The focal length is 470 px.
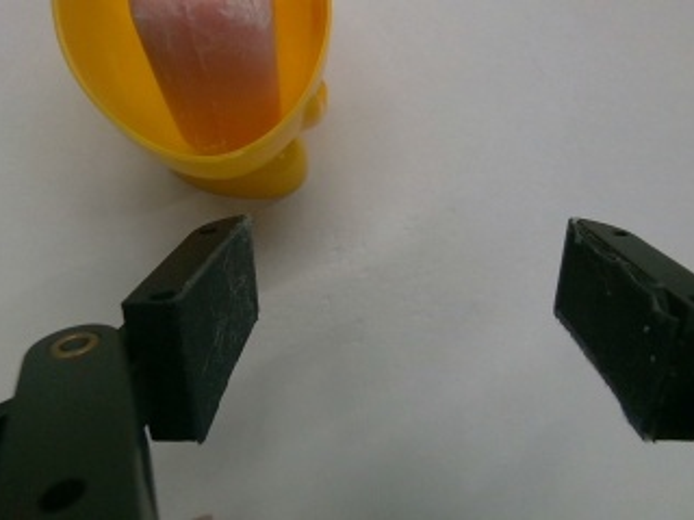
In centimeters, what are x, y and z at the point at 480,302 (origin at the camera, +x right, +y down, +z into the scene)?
(4.6, 1.5, 16.1)

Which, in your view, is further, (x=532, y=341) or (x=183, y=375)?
(x=532, y=341)

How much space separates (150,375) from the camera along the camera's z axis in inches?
3.08

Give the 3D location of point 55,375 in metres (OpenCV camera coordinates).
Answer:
(-0.041, 0.016, 0.069)

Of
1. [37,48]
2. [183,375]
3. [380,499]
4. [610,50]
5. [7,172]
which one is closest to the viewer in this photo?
[183,375]

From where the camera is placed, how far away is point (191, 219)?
6.56 inches

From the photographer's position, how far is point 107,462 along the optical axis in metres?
0.055

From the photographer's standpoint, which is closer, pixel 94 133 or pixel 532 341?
pixel 532 341

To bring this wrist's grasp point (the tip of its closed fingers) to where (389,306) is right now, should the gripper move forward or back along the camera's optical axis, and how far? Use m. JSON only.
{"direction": "forward", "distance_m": 0.052}

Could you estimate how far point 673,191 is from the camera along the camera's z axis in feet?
0.618

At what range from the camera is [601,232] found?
94 millimetres

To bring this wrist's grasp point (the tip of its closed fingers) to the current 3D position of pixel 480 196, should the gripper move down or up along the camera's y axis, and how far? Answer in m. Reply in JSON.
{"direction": "up", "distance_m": 0.020}

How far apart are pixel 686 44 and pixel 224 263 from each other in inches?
10.38

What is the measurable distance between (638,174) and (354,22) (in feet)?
0.458

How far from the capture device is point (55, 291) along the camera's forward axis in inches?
6.12

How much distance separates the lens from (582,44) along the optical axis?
0.720 feet

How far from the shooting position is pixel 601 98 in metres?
0.206

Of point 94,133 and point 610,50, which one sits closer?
point 94,133

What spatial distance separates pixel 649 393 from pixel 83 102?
20.0cm

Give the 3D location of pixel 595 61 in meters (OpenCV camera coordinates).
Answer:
(0.118, -0.095, 0.216)

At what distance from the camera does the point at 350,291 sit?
0.160m

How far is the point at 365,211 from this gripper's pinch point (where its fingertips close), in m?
0.066

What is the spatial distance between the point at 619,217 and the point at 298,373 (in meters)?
0.138

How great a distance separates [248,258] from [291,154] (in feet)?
0.201

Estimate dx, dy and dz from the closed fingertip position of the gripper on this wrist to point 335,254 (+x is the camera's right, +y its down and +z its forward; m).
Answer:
(-0.016, 0.003, 0.057)

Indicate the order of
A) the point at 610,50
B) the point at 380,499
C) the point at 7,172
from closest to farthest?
the point at 380,499 → the point at 7,172 → the point at 610,50

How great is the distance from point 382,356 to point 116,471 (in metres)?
0.106
